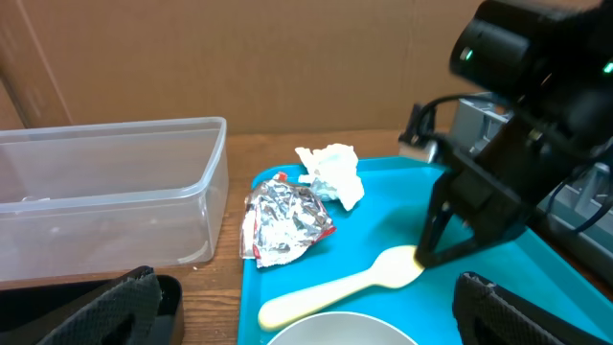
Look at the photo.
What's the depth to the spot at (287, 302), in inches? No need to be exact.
10
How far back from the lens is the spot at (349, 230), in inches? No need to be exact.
14
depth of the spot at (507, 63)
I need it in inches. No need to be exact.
9
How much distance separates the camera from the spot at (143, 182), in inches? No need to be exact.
18
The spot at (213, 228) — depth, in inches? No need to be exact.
13
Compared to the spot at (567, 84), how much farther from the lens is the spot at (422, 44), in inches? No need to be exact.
13
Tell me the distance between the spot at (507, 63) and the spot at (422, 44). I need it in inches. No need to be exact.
14
